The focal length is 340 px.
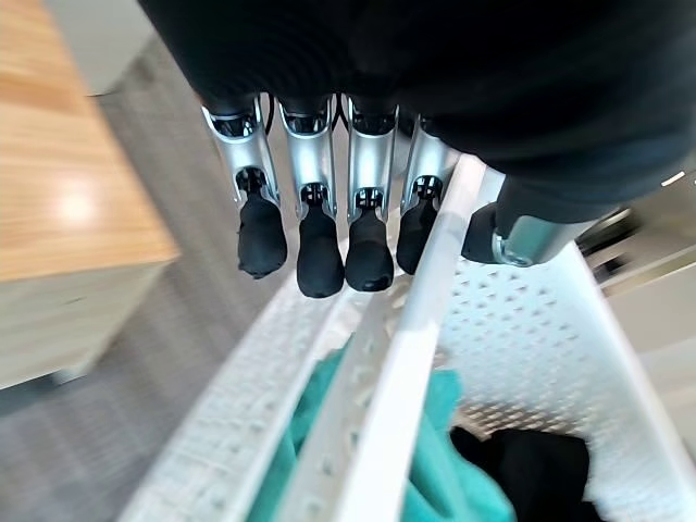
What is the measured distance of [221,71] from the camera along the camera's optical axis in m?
0.07

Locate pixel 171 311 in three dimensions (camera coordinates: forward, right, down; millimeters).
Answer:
(740, -397, 68)

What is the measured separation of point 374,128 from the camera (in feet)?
0.35

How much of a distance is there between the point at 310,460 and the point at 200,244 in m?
0.88

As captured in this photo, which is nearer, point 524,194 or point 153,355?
point 524,194

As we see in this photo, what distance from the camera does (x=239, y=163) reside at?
0.387ft

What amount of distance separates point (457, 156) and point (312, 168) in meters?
0.05

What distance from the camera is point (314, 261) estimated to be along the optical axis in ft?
0.36

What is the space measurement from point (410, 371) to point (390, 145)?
0.07 m

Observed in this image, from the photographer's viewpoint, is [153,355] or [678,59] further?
[153,355]

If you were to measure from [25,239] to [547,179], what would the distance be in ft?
1.17

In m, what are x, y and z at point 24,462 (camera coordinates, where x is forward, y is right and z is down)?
(0.487, -0.477, 0.265)

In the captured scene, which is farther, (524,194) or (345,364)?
(345,364)

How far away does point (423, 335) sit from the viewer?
80 mm

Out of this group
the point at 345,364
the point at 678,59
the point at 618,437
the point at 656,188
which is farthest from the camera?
the point at 618,437

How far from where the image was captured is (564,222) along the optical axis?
8.2 centimetres

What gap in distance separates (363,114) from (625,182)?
0.231ft

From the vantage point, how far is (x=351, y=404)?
9.1 cm

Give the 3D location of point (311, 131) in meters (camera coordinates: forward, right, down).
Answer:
(0.112, -0.014, -0.049)

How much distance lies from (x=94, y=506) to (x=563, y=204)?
0.74 meters

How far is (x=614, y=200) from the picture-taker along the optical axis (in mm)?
66

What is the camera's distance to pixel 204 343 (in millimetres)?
768

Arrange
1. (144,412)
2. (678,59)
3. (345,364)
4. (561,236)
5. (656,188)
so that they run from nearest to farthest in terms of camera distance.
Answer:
(678,59), (656,188), (561,236), (345,364), (144,412)
